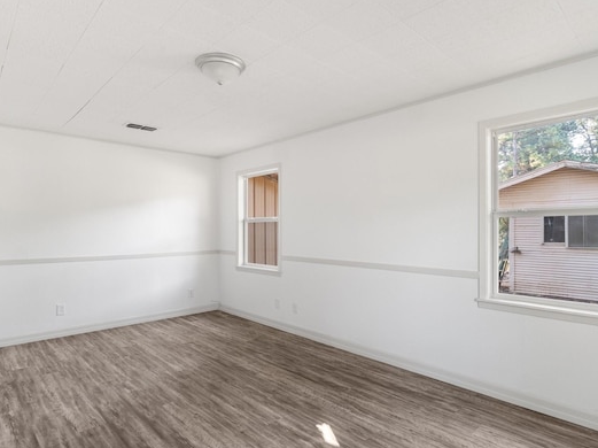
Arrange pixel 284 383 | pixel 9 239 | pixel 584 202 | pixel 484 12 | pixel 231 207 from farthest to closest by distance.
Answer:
pixel 231 207 > pixel 9 239 > pixel 284 383 > pixel 584 202 > pixel 484 12

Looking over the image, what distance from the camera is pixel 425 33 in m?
2.26

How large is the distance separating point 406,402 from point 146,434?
76.2 inches

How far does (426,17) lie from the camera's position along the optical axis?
208 cm

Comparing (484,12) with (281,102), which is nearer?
(484,12)

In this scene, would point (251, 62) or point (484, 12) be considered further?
point (251, 62)

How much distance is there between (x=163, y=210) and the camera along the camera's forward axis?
5.53 meters

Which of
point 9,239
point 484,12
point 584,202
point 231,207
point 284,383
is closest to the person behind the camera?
point 484,12

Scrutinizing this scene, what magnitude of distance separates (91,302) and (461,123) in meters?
4.93

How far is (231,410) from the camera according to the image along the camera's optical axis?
2.78 m

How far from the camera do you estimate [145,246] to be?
533cm

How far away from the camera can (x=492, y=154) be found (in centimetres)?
307

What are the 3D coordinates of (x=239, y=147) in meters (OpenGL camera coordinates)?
(-0.90, 1.16, -5.40)

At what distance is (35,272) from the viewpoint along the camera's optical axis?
174 inches

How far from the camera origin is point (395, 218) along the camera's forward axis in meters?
3.67

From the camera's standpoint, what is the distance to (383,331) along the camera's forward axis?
374 cm

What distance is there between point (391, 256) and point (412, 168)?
907 mm

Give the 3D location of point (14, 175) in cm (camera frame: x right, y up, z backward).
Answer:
(-340, 59, -428)

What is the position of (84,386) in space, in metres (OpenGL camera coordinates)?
(-1.88, -1.42, -3.19)

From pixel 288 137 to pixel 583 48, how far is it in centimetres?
315

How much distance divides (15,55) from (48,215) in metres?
2.57

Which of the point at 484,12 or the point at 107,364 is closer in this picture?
the point at 484,12

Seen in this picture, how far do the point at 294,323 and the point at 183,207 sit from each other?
258cm
